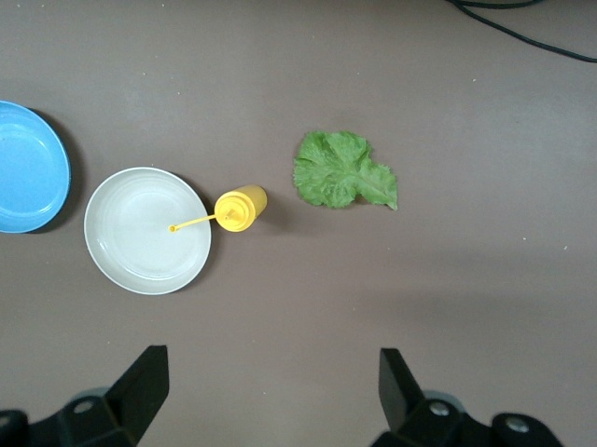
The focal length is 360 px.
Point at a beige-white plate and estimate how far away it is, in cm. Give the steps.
Position in the image: (147, 230)
Edges: (84, 230), (211, 230)
Size in pixels = 211 − 84 = 127 px
Real size ≈ 19.5 cm
Distance = focal length × real size / size in pixels = 360 × 19.5 / 127 = 55.3 cm
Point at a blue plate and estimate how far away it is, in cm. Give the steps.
Position in the image: (28, 168)
Edges: (35, 114), (35, 229)
Size in pixels = 229 − 114 = 115 px
Real size ≈ 17.4 cm
Distance = focal length × real size / size in pixels = 360 × 17.4 / 115 = 54.5 cm
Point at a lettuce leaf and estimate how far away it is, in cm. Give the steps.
Position in the image: (340, 169)
Edges: (294, 168), (391, 171)
Size in pixels = √((391 − 294)² + (171 − 168)²) = 97 px
Real size ≈ 14.5 cm
Distance = focal length × real size / size in pixels = 360 × 14.5 / 97 = 53.8 cm
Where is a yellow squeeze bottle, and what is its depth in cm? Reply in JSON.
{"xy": [241, 208], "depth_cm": 40.6}
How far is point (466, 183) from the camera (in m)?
0.54
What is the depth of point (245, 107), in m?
0.54
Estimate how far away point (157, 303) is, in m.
0.59
